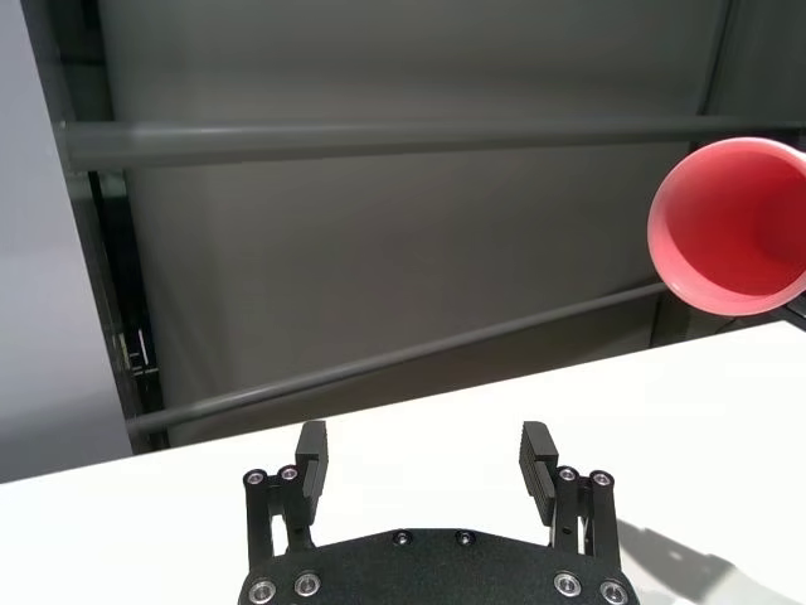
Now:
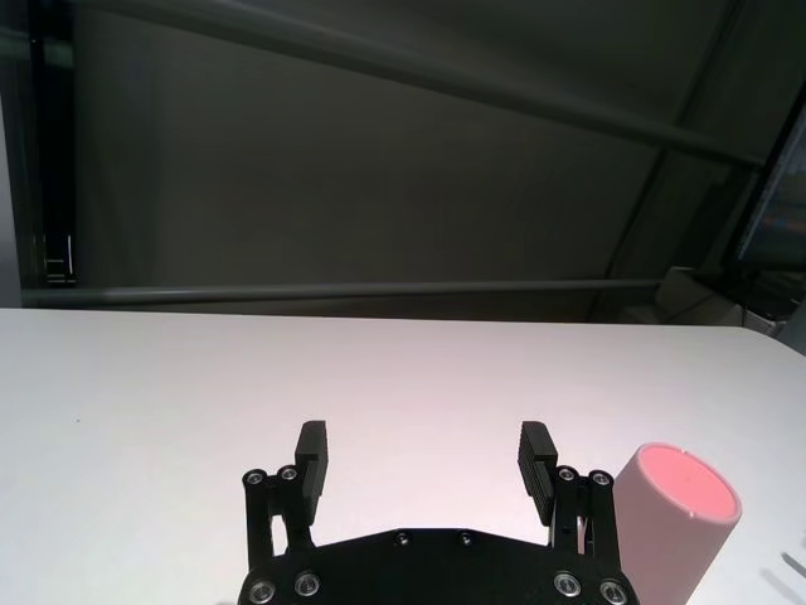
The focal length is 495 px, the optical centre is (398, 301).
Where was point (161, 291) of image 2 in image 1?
[242, 395]
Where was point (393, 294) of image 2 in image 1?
[455, 346]
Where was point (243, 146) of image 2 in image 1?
[288, 240]
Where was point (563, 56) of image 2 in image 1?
[571, 76]
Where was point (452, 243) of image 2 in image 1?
[502, 279]
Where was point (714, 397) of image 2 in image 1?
out of view
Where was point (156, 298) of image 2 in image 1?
[238, 402]
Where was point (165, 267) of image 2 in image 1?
[238, 365]
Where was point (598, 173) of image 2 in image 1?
[633, 175]
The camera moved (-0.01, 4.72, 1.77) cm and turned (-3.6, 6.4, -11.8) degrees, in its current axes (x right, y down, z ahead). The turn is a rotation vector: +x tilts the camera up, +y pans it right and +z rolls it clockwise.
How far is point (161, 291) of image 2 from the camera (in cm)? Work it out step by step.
In image 1: (242, 395)
Lens distortion: small
Without the rotation = (242, 395) rotated by (3.6, -6.4, 11.8) degrees = (167, 326)
Disparity in y = 326 - 291 = 35 px
Pixels from centre = 326 - 301 = 25 px
Depth = (focal length · move down - pixels from centre · move ahead) / disparity = (495 · 4.72 - 25 · 1.77) / 35 = (2336.4 - 44.25) / 35 = 2292.15 / 35 = 65.5 cm
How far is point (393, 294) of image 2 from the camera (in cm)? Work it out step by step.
In image 1: (455, 346)
Lens distortion: small
Without the rotation = (455, 346) rotated by (3.6, -6.4, 11.8) degrees = (393, 320)
Disparity in y = 320 - 294 = 26 px
Pixels from centre = 320 - 301 = 19 px
Depth = (focal length · move down - pixels from centre · move ahead) / disparity = (495 · 4.72 - 19 · 1.77) / 26 = (2336.4 - 33.63) / 26 = 2302.77 / 26 = 88.6 cm
